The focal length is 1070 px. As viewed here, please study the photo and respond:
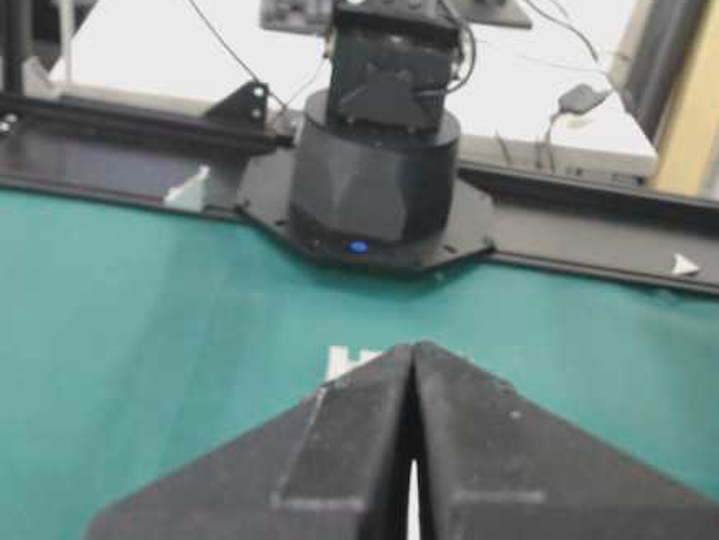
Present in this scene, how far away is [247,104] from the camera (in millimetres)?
953

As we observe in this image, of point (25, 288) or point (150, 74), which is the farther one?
point (150, 74)

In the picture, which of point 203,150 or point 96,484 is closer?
point 96,484

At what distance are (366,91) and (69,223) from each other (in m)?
0.25

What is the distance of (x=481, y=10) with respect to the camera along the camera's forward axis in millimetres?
1506

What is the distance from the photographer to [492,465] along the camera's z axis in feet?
0.31

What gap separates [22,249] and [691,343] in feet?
1.57

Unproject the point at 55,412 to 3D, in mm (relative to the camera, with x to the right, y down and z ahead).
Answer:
(-169, 79, 599)

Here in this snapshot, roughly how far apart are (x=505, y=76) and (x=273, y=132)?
43.9cm

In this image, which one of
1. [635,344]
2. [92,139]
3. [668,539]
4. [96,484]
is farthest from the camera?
[92,139]

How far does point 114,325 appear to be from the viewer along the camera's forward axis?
67.9cm

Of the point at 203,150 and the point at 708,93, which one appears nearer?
the point at 203,150

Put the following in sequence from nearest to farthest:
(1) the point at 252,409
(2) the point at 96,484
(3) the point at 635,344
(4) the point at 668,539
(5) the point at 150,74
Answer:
1. (4) the point at 668,539
2. (2) the point at 96,484
3. (1) the point at 252,409
4. (3) the point at 635,344
5. (5) the point at 150,74

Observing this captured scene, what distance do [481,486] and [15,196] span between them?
0.76 meters

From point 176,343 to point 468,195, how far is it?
0.30 meters

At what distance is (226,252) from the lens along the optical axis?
78.1 cm

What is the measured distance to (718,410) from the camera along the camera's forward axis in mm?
699

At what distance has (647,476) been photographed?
9.1 cm

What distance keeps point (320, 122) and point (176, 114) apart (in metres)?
0.28

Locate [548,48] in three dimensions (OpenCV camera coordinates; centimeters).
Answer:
(25.1, -29.3, 142.3)

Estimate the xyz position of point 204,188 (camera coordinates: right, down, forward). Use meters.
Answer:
(-0.122, -0.064, 0.859)

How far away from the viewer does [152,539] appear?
0.265ft

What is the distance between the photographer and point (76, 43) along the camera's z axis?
113.3 cm
